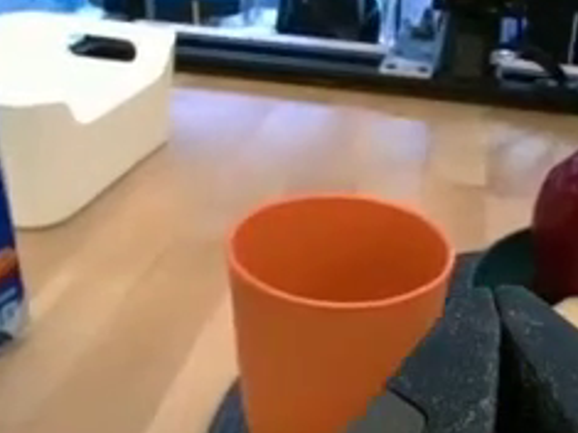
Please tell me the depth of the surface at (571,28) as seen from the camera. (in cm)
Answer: 116cm
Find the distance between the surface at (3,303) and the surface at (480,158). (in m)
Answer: 0.37m
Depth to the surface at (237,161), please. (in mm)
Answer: 606mm
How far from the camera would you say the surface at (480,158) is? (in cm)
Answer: 62cm
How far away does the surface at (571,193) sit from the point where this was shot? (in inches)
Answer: 15in
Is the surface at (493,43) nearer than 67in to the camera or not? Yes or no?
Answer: yes
